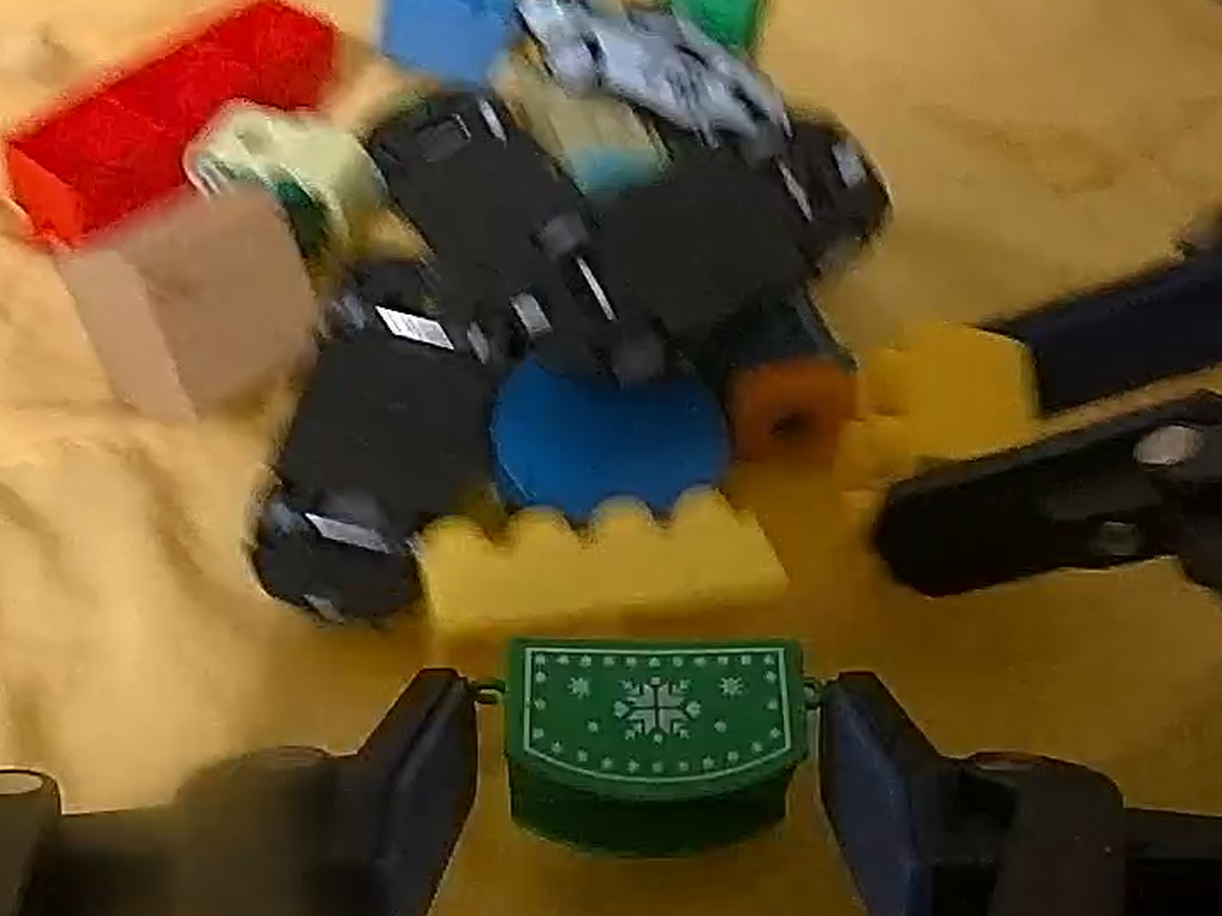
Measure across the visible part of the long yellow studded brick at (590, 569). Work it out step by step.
Actual span ≈ 4.7 cm
Edges: (426, 595), (771, 542)
Span in pixels = sqrt((771 - 426)^2 + (595 - 542)^2) = 349 px
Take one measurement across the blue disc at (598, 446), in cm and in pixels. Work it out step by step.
Actual span ≈ 3.8 cm
Edges: (491, 432), (728, 464)
Span in pixels = sqrt((728 - 491)^2 + (464 - 432)^2) = 239 px
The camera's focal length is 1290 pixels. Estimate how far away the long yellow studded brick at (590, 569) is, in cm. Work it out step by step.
Depth = focal length * actual span / span in pixels = 1290 * 4.7 / 349 = 17.4 cm
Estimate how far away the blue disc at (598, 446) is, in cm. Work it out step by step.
Depth = focal length * actual span / span in pixels = 1290 * 3.8 / 239 = 20.5 cm
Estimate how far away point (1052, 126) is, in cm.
29.6
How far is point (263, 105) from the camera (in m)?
0.244
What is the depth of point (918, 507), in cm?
16.3
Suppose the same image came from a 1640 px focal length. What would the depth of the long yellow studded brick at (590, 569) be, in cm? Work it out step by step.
Depth = focal length * actual span / span in pixels = 1640 * 4.7 / 349 = 22.1 cm
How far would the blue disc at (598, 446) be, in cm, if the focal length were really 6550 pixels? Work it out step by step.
Depth = focal length * actual span / span in pixels = 6550 * 3.8 / 239 = 104.1 cm
